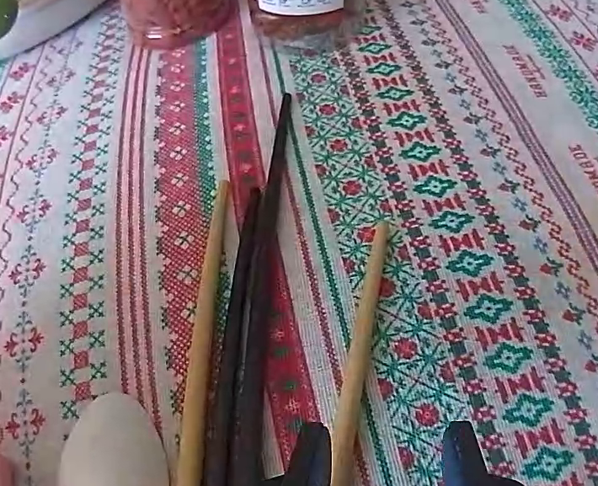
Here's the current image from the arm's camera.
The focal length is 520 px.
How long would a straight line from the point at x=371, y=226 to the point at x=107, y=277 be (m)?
0.097 m
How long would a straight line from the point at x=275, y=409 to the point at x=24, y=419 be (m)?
0.090 m
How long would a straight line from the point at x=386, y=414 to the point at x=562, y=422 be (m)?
0.054 m
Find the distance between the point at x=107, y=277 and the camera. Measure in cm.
17.9 cm
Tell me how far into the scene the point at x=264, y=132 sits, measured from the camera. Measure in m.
0.212 m
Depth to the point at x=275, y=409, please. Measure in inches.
5.8 in
